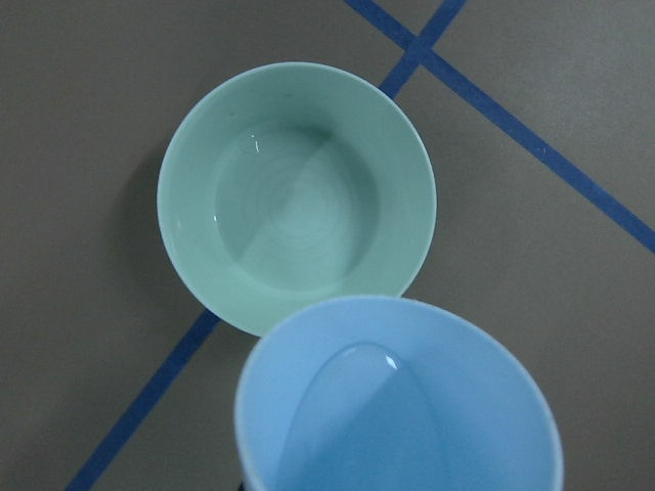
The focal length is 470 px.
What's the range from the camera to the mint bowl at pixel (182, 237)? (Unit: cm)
Maybe 21 centimetres.

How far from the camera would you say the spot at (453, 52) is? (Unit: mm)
254 millimetres.

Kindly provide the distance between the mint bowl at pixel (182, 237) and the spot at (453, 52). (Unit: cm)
Roughly 17 centimetres.

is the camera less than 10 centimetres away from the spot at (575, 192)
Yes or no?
No

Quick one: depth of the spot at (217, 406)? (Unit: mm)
It's about 245 millimetres away.

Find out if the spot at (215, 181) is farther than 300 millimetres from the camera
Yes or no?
No

